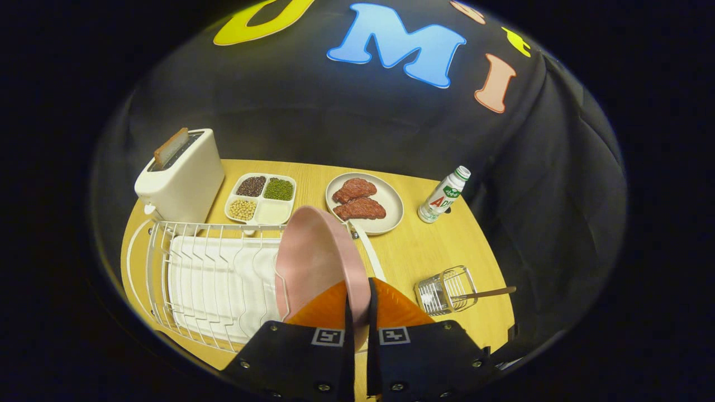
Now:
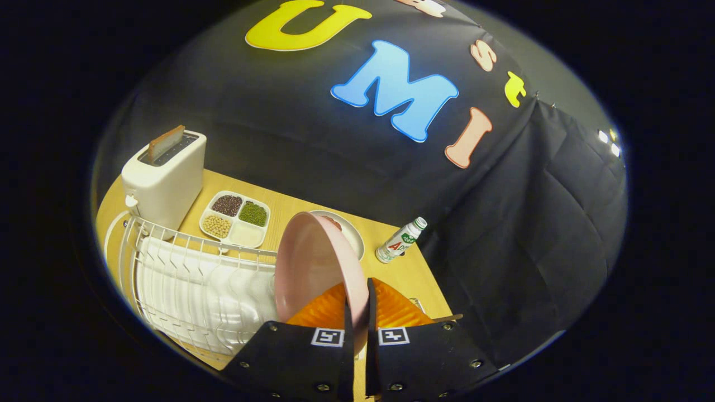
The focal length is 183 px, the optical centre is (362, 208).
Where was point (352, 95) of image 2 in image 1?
[352, 54]
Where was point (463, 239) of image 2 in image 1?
[512, 193]
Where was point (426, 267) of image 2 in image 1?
[476, 225]
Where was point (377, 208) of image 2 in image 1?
[415, 165]
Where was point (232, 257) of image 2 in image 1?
[256, 237]
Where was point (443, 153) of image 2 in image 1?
[474, 97]
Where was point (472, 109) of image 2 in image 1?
[488, 55]
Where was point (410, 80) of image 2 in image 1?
[408, 31]
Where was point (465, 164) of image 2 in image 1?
[500, 109]
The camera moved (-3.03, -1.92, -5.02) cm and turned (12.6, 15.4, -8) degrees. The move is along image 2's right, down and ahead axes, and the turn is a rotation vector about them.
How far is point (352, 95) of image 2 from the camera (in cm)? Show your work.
Match in image 1: (352, 54)
Lens distortion: too large to triangulate
Depth by eye ≈ 41.4 cm
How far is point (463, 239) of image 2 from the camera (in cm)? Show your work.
Match in image 1: (512, 193)
Lens distortion: too large to triangulate
Depth by eye ≈ 82.4 cm
